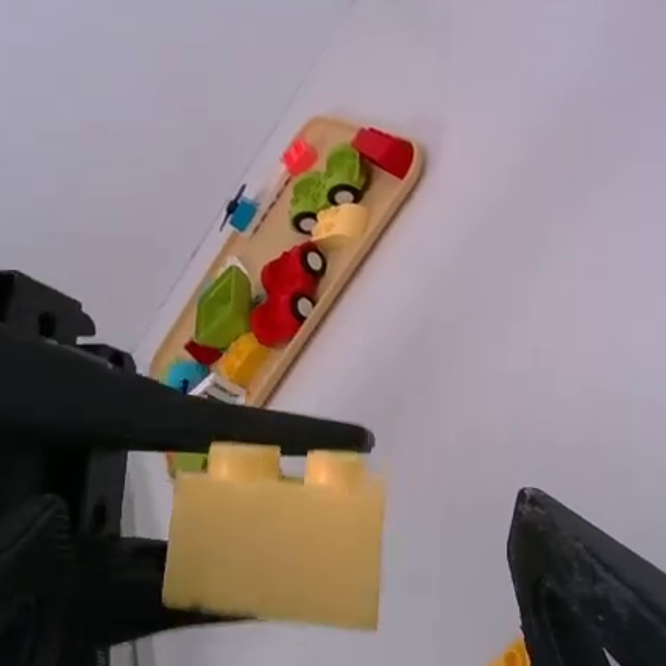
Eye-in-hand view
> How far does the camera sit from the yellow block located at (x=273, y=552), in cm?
9.1 centimeters.
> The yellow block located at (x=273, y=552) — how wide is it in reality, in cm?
2.1 centimeters.
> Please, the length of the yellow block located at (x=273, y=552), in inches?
1.3 inches.
